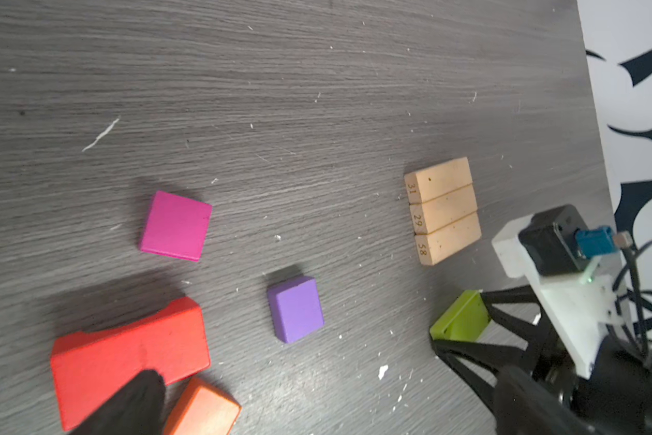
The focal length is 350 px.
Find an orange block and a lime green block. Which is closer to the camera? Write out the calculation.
Orange block: pixel (204, 414), depth ≈ 18.1 cm
Lime green block: pixel (463, 323), depth ≈ 29.7 cm
Depths: 18.1 < 29.7
Answer: orange block
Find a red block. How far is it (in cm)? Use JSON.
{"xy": [97, 360], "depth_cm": 14.8}
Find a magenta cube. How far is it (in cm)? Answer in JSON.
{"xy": [176, 226], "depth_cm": 18.3}
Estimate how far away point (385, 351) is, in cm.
27.0
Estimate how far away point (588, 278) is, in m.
0.195
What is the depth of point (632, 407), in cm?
19.6
